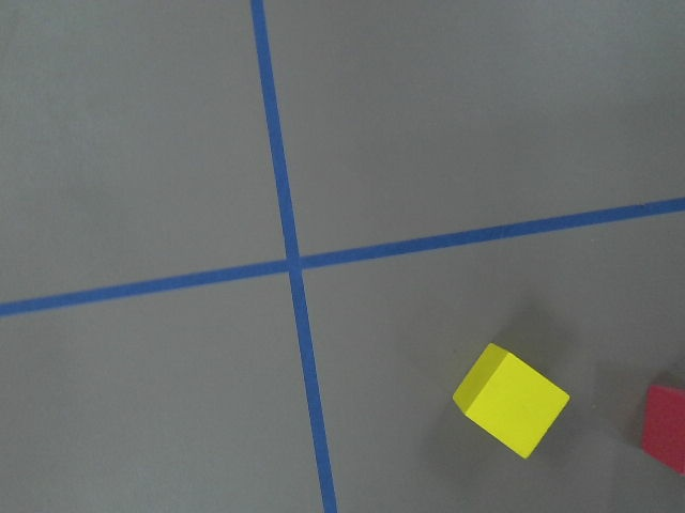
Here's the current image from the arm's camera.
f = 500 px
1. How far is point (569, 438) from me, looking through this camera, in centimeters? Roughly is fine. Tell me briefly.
The z-distance from the camera to point (569, 438) is 37 cm.
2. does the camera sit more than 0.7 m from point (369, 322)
No
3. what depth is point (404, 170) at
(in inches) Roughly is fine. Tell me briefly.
The z-distance from the camera to point (404, 170) is 15 in.
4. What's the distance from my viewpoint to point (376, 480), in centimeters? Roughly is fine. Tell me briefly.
Point (376, 480) sits 38 cm from the camera.
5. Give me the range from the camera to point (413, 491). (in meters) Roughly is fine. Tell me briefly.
The depth of point (413, 491) is 0.37 m.
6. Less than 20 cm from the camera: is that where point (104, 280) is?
No
